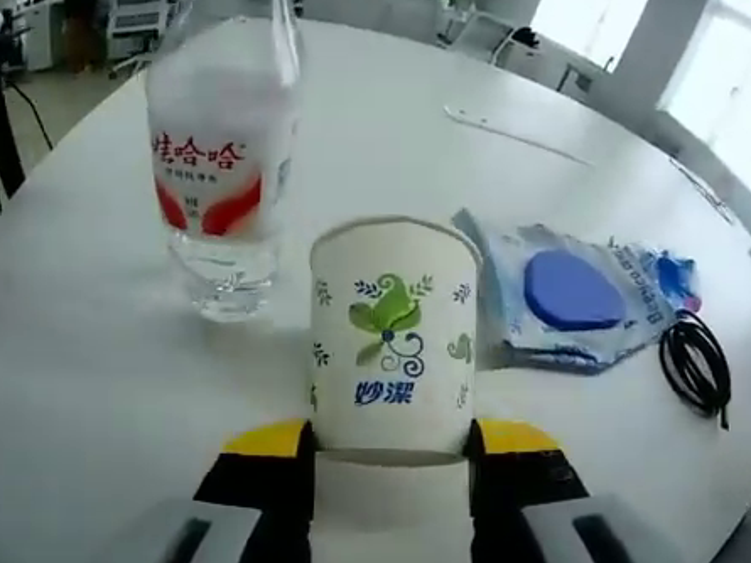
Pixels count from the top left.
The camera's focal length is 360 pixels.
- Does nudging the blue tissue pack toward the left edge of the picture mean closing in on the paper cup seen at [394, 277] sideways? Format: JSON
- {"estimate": "yes"}
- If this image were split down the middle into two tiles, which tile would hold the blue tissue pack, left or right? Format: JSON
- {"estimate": "right"}
